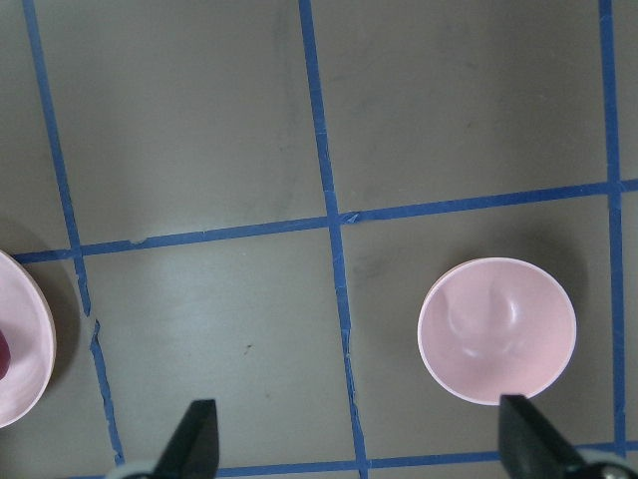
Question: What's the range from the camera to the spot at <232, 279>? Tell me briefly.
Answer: Relative to the camera, the spot at <232, 279> sits at a depth of 42.3 cm.

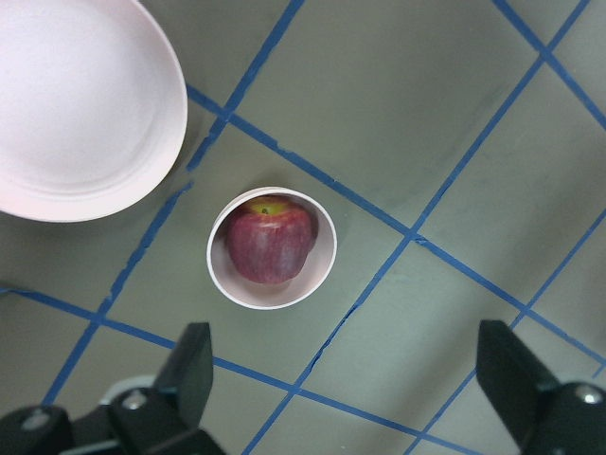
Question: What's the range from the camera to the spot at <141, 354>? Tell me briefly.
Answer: Relative to the camera, the spot at <141, 354> sits at a depth of 46.2 cm.

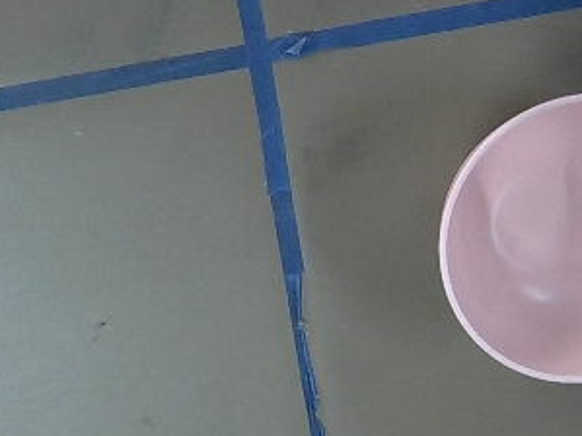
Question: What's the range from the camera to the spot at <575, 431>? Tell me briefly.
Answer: Relative to the camera, the spot at <575, 431> sits at a depth of 43.6 cm.

